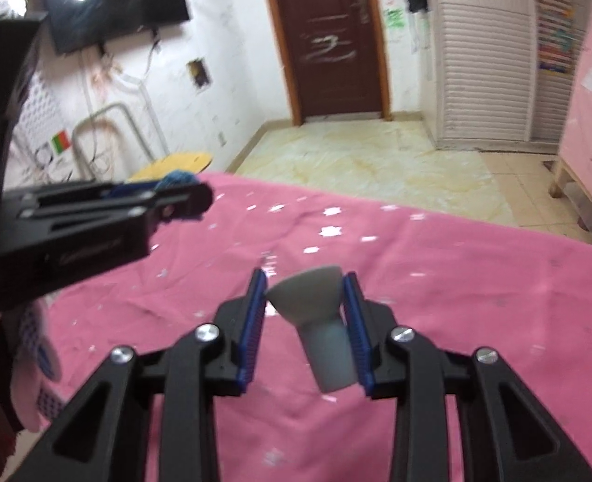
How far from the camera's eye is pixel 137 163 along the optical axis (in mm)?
1122

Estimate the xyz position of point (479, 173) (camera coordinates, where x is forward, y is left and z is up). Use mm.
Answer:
(1458, -1124, 386)

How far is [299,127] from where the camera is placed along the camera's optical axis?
2413 millimetres

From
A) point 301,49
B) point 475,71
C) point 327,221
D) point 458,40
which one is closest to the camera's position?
point 327,221

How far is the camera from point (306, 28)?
1.867 meters

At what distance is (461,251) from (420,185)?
4.686 ft

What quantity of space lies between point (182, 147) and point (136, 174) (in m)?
0.490

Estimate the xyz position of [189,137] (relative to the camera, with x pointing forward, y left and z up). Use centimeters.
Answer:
(150.5, 62.1, 58.6)

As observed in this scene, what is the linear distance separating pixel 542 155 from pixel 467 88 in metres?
0.811

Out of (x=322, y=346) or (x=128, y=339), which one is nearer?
(x=322, y=346)

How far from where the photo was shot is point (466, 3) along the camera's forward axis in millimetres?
992

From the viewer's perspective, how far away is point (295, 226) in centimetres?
28.7

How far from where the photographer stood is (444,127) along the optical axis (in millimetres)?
1624

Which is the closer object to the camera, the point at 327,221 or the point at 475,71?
the point at 327,221

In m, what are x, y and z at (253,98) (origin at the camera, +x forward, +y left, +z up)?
(2.275, 0.381, 1.238)

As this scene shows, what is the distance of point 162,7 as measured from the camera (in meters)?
0.970

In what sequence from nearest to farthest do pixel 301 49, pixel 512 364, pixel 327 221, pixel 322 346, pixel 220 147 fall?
pixel 322 346 → pixel 512 364 → pixel 327 221 → pixel 220 147 → pixel 301 49

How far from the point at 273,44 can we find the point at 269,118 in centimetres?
72.0

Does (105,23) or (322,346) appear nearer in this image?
(322,346)

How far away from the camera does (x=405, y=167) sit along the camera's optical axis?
1649 millimetres

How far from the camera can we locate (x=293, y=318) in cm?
10.9

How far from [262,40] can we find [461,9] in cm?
159.5

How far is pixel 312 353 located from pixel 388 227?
0.183 meters
